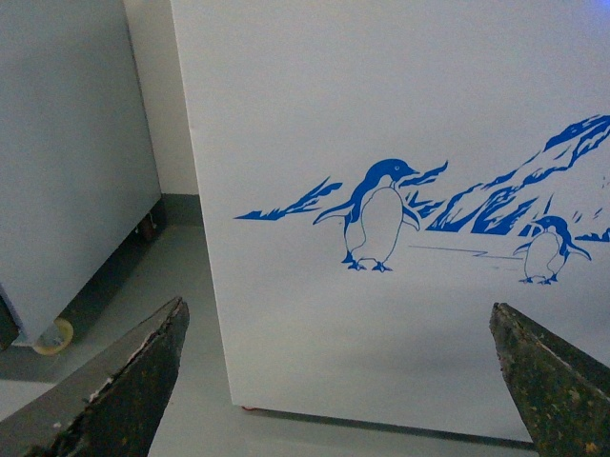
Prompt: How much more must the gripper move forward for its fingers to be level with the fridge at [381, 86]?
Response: Approx. 25.6 cm.

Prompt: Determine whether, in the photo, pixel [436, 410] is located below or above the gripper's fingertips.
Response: Pixel [436, 410] appears below the gripper's fingertips in the photo.

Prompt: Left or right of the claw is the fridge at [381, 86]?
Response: Going by the photo, right.

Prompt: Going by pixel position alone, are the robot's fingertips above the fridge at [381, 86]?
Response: No.

